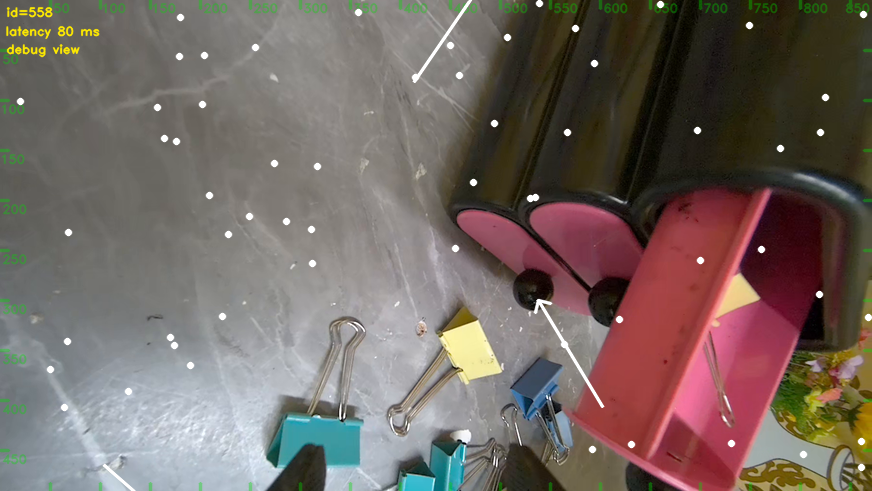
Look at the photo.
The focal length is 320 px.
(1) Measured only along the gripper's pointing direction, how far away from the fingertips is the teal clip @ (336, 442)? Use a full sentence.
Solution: The teal clip @ (336, 442) lies ahead of the gripper tips, along the gripper axis, by 2.8 inches.
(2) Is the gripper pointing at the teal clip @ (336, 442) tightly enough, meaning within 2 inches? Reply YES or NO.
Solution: NO.
